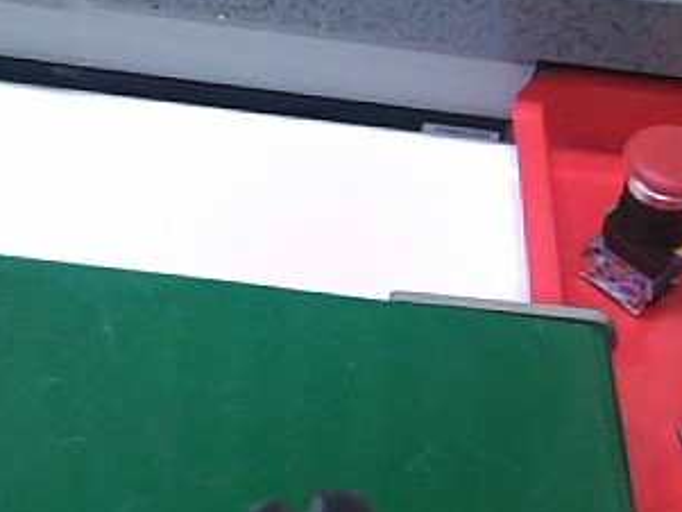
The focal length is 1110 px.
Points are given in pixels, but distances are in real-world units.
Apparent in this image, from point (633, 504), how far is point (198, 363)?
0.462 ft

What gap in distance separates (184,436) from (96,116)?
0.799 ft

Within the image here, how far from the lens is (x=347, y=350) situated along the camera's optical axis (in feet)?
1.194

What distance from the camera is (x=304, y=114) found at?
0.556 metres

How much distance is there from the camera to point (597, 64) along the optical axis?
0.509 meters

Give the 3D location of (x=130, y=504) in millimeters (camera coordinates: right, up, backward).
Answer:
(-61, -71, -317)

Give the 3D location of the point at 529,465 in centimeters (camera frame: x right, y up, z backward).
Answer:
(5.7, -6.4, -34.3)

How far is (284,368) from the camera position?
14.02 inches

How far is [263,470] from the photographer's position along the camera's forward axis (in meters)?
0.330

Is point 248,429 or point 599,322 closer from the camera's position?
point 248,429

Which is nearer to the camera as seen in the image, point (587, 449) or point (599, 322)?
point (587, 449)

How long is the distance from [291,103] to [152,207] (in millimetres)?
100

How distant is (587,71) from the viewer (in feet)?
1.712

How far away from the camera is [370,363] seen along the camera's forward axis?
362 mm

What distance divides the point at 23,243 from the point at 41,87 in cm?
10.7

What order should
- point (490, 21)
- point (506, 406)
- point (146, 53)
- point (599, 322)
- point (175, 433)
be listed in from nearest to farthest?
point (175, 433)
point (506, 406)
point (599, 322)
point (490, 21)
point (146, 53)

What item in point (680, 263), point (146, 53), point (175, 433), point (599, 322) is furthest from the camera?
point (146, 53)

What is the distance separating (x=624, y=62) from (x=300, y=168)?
15.3cm

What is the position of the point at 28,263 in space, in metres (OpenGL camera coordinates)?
(-0.105, -0.003, -0.371)

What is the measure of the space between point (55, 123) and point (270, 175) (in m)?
0.106

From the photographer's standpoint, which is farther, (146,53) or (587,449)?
(146,53)

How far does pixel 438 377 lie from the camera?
362 mm

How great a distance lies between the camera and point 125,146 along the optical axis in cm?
52.2
